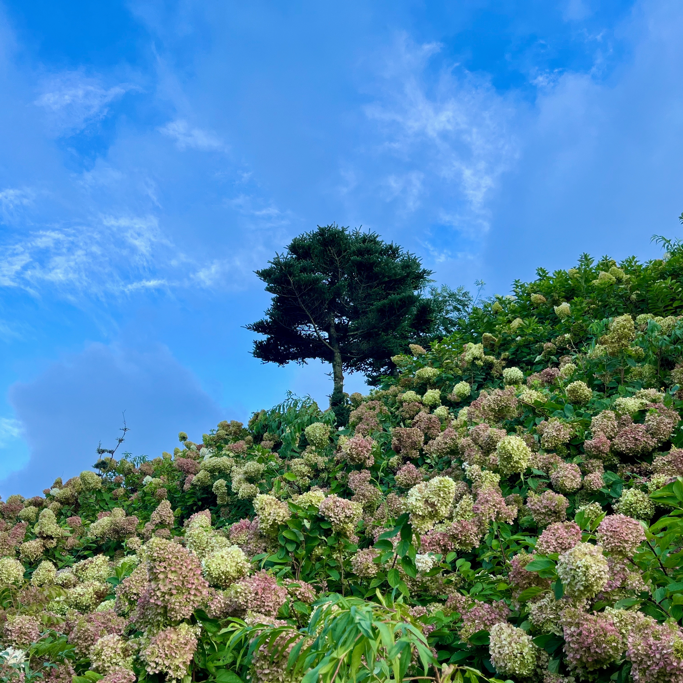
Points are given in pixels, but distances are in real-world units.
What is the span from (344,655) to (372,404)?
4.89m

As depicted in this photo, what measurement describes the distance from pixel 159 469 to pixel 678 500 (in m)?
7.31

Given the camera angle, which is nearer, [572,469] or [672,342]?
[572,469]

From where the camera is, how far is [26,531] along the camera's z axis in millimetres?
6684

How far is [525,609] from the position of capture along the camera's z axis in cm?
219

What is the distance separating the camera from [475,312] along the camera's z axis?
31.0 ft

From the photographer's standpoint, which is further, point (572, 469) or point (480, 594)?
point (572, 469)

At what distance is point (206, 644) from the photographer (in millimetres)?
2203

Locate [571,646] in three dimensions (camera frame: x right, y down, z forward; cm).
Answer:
(77, 101, 182)

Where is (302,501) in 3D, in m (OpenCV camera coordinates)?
(-0.19, 0.79, 2.71)

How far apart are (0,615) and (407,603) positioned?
108 inches

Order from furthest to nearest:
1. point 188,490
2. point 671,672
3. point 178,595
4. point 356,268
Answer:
point 356,268
point 188,490
point 178,595
point 671,672

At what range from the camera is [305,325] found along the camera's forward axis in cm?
1969

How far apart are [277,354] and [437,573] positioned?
58.4 ft

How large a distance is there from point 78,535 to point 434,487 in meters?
5.51

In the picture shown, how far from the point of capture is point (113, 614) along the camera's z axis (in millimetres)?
2689

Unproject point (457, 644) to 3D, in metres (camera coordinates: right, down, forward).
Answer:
(0.46, 1.19, 2.14)

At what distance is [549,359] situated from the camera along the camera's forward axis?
6.20 meters

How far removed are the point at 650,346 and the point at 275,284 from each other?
14.8m

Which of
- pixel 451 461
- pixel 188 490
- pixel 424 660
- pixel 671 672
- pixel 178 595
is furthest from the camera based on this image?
pixel 188 490

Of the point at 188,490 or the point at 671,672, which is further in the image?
the point at 188,490

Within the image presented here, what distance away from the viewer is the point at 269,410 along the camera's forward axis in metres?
7.82

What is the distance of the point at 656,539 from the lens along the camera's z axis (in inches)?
85.0
